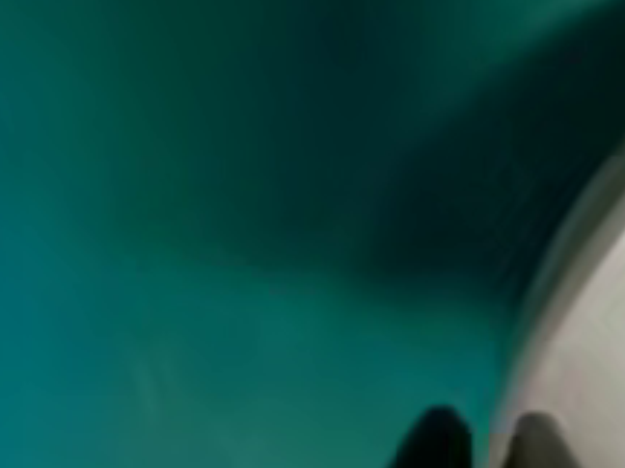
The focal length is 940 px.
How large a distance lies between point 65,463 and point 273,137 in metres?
0.05

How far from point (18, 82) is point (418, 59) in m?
0.05

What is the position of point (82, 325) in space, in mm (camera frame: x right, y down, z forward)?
(-29, 11, 131)

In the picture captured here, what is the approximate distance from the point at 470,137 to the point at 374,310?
0.03m

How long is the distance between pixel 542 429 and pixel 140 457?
6.6 centimetres

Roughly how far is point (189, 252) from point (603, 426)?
0.189 ft

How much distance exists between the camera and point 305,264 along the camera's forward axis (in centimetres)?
12.6

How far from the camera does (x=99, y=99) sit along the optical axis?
0.12 m

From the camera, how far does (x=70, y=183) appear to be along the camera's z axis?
0.13m

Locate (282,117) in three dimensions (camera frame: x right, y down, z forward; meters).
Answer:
(-0.003, -0.015, 0.120)

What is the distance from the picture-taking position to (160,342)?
5.16 inches

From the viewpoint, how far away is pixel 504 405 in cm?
12.3

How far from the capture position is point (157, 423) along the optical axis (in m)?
0.13

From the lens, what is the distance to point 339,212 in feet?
0.41

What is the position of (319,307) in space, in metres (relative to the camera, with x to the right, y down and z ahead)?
(0.001, 0.009, 0.127)

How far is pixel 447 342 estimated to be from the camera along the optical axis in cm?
12.7

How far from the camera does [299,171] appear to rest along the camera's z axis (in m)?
0.12

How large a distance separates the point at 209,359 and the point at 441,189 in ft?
0.12
